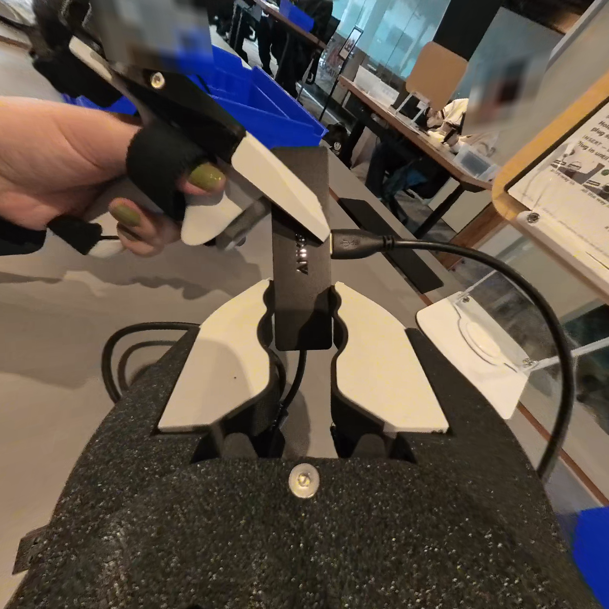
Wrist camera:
The camera's distance to the spot at pixel column 352, row 42 comes out to 292.7 centimetres.
The camera's distance to the grey worktop at column 82, row 313 comes out to 18.0 centimetres.
The camera's distance to the black hub at column 301, row 263 comes out to 13.2 centimetres.
The camera's distance to the spot at pixel column 263, row 244 comes out to 31.9 centimetres.
The camera's distance to the spot at pixel column 16, row 528 comes out to 11.5 centimetres.
